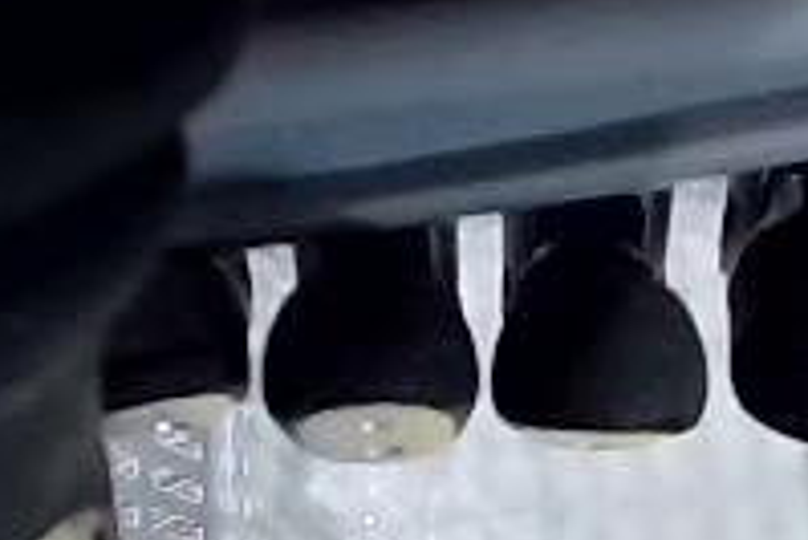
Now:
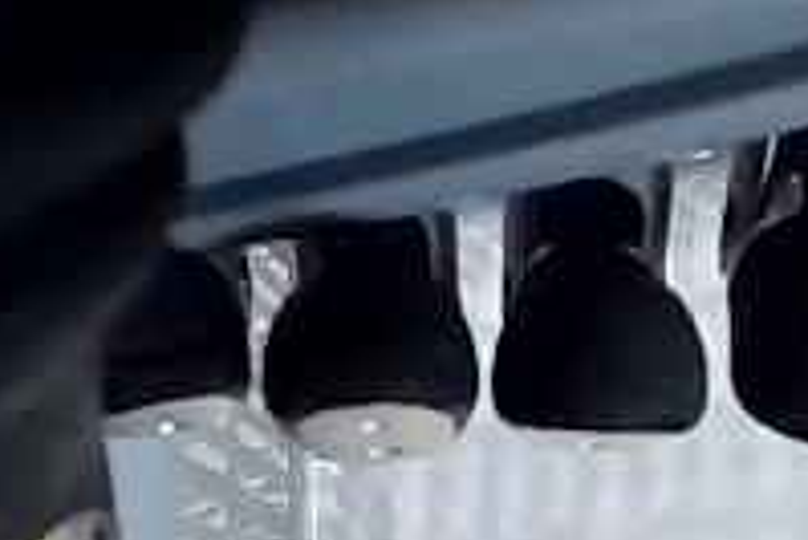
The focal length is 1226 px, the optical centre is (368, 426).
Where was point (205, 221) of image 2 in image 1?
on the gripper
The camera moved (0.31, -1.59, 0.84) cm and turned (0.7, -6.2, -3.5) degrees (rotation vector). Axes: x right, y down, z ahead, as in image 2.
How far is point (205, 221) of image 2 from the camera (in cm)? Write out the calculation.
In image 1: it moves with the camera, so can't triangulate
Estimated depth ≈ 7.5 cm
